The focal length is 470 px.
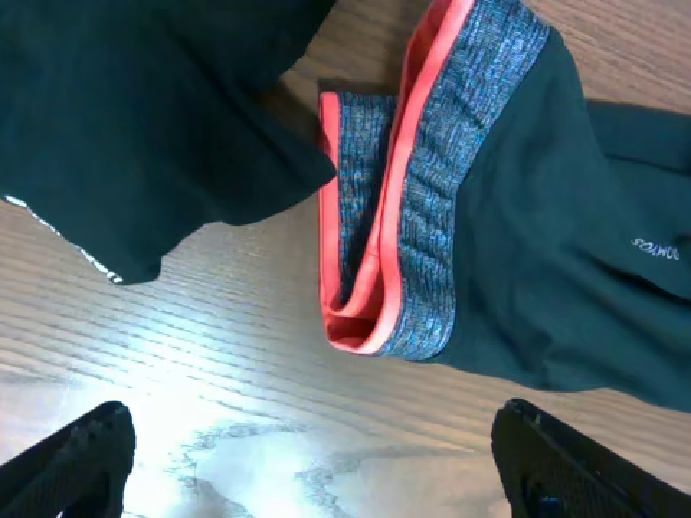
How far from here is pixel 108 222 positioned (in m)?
0.199

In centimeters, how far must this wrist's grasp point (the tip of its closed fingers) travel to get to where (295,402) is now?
19.6

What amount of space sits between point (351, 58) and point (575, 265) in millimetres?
189

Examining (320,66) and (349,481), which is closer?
(320,66)

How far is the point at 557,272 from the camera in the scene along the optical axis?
304 mm

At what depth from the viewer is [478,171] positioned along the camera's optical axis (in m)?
0.266

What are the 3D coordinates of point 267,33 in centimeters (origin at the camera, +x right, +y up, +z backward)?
(-3.6, 10.3, -21.1)

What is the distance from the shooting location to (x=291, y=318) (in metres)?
0.278

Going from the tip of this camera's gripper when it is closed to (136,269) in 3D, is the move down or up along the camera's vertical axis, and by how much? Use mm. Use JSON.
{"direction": "up", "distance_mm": 29}

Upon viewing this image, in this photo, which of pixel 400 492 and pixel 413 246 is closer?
pixel 413 246

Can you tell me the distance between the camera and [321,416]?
11.30 inches

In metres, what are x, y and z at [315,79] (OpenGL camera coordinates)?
(-0.018, 0.103, -0.269)

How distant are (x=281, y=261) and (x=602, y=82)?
23.7 centimetres

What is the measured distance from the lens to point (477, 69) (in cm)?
21.7

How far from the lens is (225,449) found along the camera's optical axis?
27.5 cm

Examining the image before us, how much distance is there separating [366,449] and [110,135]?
0.757 feet

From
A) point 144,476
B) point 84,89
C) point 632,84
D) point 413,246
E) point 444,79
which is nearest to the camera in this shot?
point 84,89

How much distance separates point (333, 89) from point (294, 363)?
163 mm

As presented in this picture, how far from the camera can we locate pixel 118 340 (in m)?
0.256

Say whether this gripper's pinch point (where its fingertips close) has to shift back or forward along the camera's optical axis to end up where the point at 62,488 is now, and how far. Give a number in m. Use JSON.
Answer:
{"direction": "back", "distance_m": 0.027}

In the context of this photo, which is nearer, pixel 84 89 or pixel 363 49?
pixel 84 89

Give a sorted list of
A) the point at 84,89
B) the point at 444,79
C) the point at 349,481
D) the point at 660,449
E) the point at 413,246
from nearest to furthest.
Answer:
the point at 84,89
the point at 444,79
the point at 413,246
the point at 349,481
the point at 660,449

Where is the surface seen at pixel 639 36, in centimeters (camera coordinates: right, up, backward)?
(19.1, 14.5, -31.5)

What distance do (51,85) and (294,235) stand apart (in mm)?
140

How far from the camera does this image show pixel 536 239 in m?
0.298

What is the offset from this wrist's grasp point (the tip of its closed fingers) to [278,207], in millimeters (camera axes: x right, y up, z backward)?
(-26, 59, -136)

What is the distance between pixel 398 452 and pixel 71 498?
0.257 m
